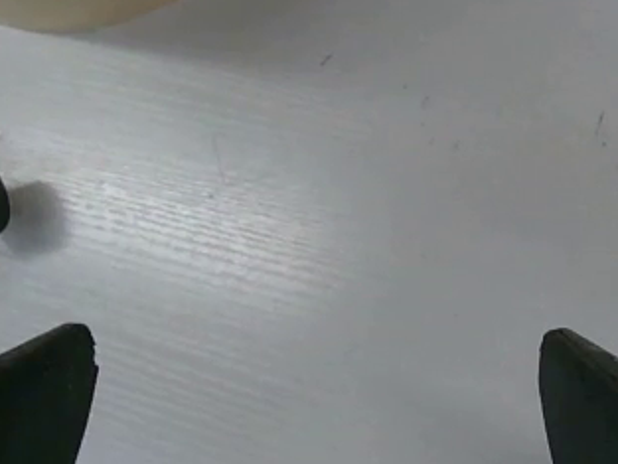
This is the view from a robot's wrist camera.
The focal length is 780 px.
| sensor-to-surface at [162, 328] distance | 33.4 cm |
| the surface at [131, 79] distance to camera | 35.0 cm |
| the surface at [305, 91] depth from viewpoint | 33.3 cm |
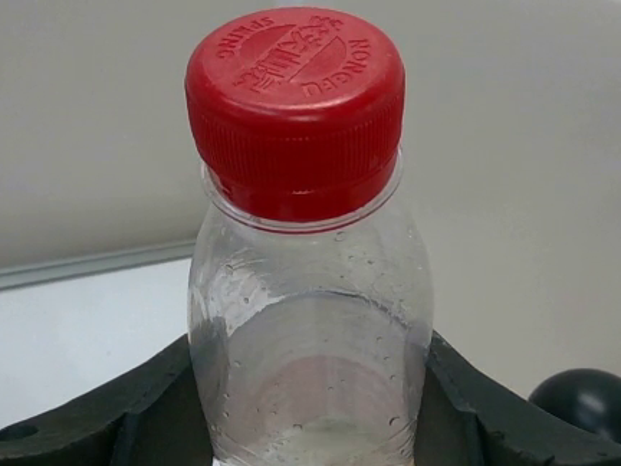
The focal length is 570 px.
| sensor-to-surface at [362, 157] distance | 8.0 cm |
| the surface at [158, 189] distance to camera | 93.5 cm |
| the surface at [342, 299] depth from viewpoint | 9.9 cm |
